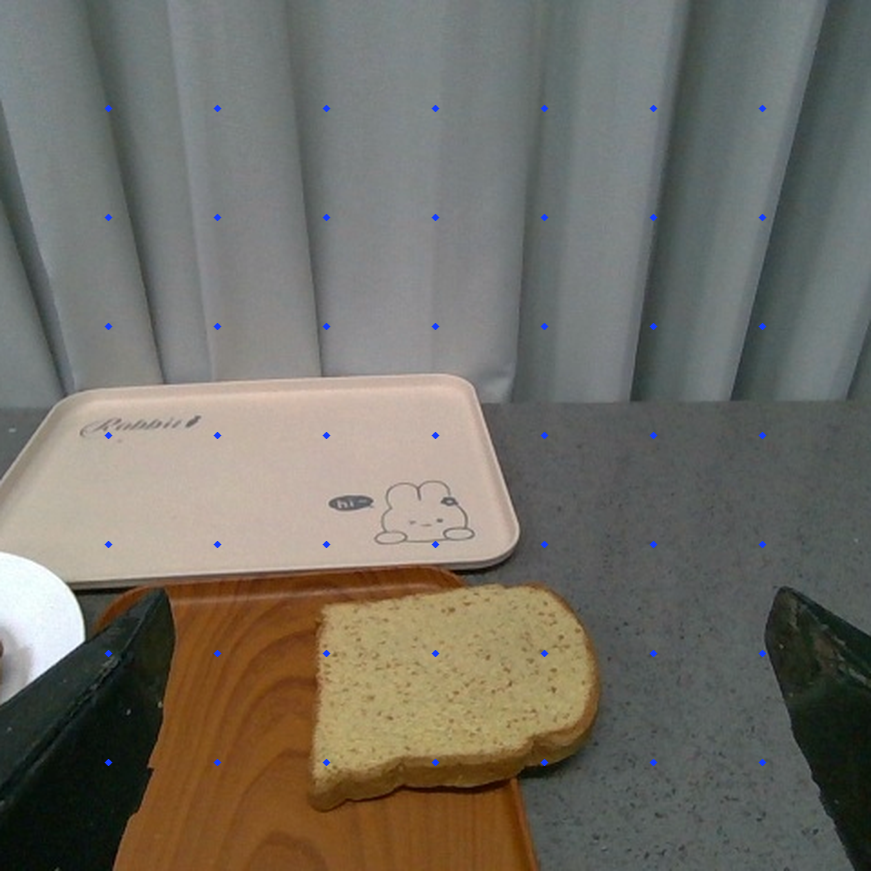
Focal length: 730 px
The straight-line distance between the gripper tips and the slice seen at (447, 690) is 27.3 cm.
